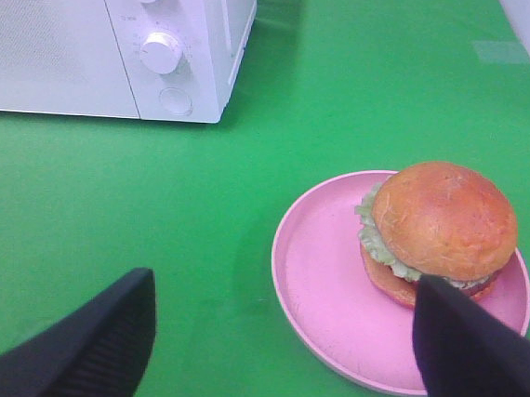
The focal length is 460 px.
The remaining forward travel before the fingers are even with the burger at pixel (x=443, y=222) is 19.0 centimeters.
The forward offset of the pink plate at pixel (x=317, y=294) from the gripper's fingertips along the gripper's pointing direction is 23.0 centimeters.
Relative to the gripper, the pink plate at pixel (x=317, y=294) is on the right.
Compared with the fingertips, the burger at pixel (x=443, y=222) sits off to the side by 11.1 centimeters right.
